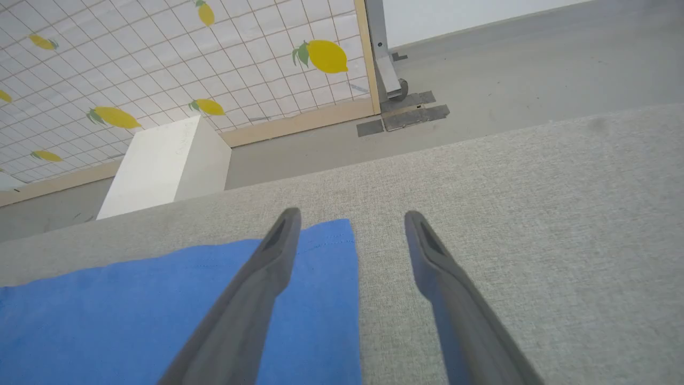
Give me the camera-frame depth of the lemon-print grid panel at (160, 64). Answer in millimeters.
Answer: 577
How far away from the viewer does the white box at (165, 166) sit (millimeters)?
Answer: 626
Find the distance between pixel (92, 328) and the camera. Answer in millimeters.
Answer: 200
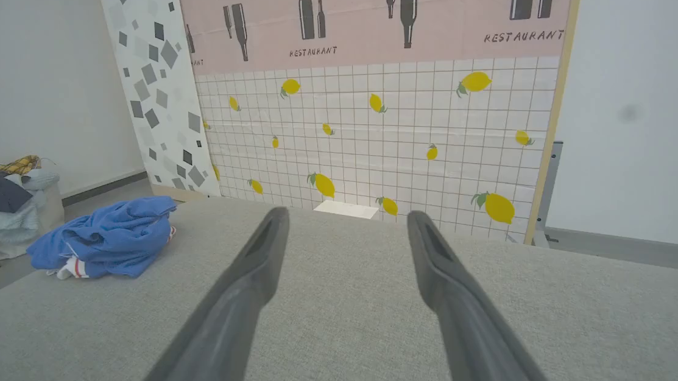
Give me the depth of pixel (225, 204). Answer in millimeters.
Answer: 617
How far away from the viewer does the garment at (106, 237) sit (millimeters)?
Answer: 376
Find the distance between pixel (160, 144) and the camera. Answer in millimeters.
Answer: 1453
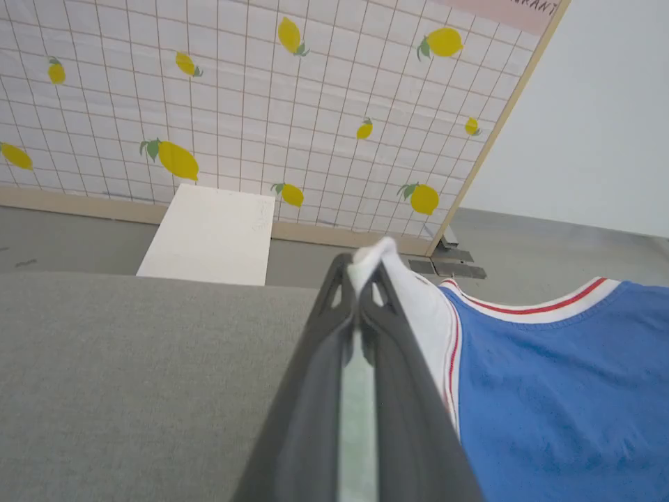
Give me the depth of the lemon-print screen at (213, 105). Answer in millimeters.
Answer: 660
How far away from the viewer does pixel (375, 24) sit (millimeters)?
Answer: 578
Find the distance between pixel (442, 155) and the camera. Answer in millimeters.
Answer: 773
